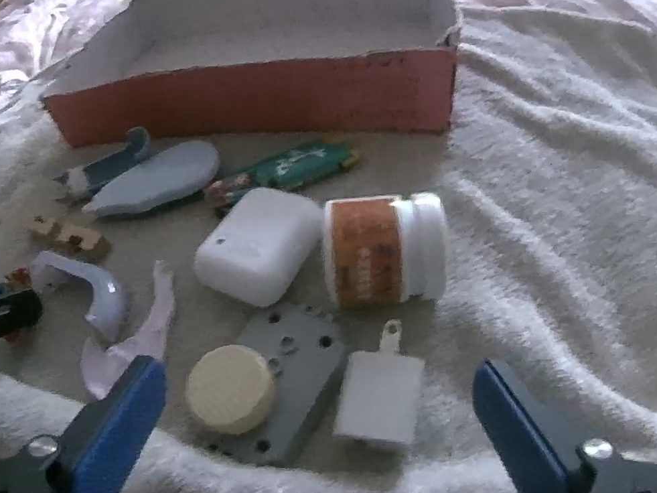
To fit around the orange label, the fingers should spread 23 mm.
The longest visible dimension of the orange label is 38 mm.
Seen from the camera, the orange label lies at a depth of 137 mm.
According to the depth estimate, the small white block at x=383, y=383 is 122 mm from the camera.
